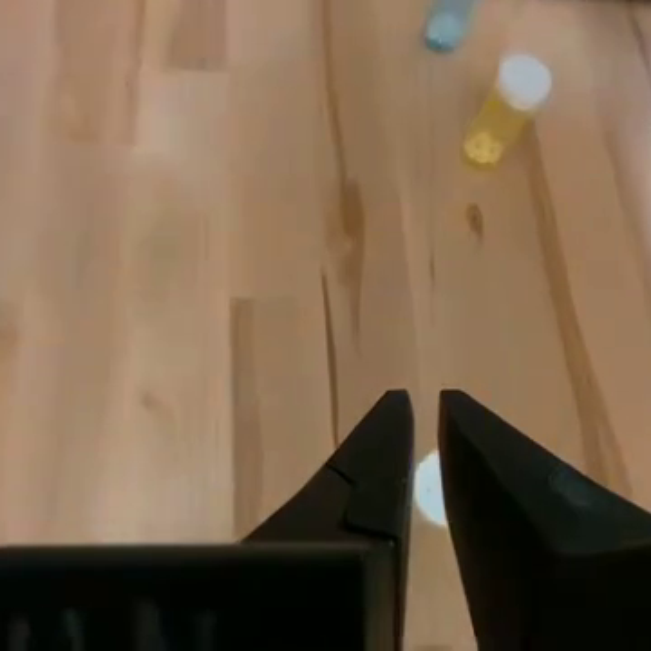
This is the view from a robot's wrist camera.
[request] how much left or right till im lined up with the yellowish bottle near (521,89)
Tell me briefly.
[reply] Looks like 55 mm right.
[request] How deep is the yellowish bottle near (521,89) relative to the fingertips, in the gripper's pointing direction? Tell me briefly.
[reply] Approximately 198 mm.
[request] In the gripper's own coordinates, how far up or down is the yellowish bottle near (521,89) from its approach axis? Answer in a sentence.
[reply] Moving 62 mm up aligns it.
